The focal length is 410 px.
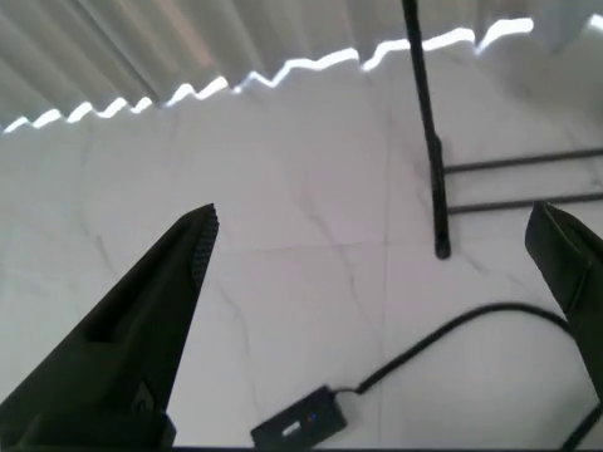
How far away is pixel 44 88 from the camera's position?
1.868 metres

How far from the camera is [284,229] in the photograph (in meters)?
1.273

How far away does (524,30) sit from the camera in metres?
1.342

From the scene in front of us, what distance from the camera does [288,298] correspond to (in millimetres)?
1144

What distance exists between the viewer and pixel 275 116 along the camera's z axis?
5.139 ft

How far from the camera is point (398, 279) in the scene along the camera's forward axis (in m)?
1.062

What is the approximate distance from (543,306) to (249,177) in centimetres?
97.9

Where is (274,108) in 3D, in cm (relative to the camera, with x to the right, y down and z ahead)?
(-9.9, -45.0, 159.2)

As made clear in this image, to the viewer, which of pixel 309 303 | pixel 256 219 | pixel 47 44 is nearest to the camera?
pixel 309 303

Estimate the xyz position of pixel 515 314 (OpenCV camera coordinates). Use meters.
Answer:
(0.503, 0.208, 0.916)

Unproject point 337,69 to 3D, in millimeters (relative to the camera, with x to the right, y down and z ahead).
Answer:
(143, -609, 1593)

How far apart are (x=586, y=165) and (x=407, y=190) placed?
1.584 feet

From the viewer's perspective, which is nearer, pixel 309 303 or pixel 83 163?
pixel 309 303

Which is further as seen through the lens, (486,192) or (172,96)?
(172,96)

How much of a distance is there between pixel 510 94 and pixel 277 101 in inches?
33.30

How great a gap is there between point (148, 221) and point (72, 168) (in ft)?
1.945

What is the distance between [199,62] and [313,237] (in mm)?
933

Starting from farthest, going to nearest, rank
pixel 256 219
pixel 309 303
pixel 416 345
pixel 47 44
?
pixel 47 44 > pixel 256 219 > pixel 309 303 > pixel 416 345

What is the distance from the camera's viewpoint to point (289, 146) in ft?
4.774

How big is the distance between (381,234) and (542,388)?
540 millimetres

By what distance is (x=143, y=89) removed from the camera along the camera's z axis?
1764 mm

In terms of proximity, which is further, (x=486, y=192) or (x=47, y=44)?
(x=47, y=44)

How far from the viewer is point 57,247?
5.131 ft
